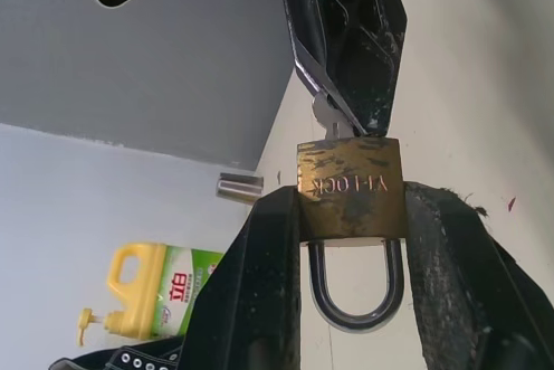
breadth of the brass padlock: 2.3 centimetres
the key ↔ the brass padlock distance: 2.3 centimetres
